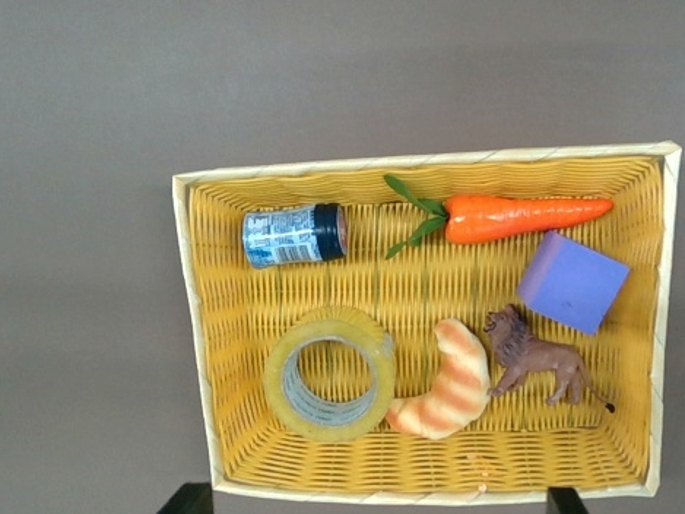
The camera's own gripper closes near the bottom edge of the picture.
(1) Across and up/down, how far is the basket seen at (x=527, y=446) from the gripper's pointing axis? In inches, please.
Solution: right 4.3 in, down 4.7 in
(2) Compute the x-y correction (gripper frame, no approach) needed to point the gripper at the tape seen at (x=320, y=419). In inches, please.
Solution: left 2.9 in, down 3.4 in
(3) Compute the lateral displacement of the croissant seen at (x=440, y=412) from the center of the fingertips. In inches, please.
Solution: right 1.2 in
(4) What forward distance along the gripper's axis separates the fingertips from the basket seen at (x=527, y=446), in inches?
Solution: 13.4 in
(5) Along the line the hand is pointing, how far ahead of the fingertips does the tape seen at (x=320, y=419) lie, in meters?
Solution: 0.317 m
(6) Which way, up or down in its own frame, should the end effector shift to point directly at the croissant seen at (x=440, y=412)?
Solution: down
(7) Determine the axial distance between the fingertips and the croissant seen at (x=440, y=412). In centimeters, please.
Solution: 32.9 cm
